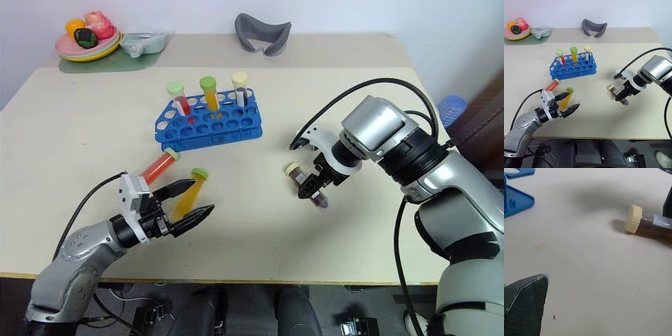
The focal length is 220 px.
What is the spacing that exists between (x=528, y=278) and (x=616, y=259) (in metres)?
0.145

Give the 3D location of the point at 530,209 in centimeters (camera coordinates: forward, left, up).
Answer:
(27.3, 6.8, 5.0)

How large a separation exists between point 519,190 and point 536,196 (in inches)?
1.02

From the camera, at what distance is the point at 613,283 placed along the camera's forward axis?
191 mm

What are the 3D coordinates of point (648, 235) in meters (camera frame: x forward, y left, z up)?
(0.278, -0.077, 0.020)

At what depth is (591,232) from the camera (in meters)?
0.257

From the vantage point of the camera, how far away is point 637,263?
0.225m

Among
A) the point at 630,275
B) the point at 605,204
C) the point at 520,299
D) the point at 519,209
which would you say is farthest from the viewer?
the point at 605,204

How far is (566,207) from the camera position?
0.969 feet

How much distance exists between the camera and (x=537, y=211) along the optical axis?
27.1cm

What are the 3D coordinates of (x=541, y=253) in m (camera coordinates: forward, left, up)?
(0.208, 0.042, -0.002)

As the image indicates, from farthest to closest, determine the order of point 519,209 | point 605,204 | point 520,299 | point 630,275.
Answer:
point 605,204 → point 519,209 → point 630,275 → point 520,299

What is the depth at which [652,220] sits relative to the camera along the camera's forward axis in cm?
26.6

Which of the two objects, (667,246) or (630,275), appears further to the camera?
(667,246)

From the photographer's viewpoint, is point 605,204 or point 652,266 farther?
point 605,204

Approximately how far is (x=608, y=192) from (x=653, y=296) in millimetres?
232

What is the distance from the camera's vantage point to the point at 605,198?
1.147ft

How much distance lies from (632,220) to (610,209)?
63 mm

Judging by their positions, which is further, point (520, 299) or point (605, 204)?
point (605, 204)

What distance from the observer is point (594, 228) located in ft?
0.869

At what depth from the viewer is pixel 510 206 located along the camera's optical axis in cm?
25.8

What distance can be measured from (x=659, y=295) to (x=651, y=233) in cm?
10.2

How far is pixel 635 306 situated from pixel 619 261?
57 millimetres
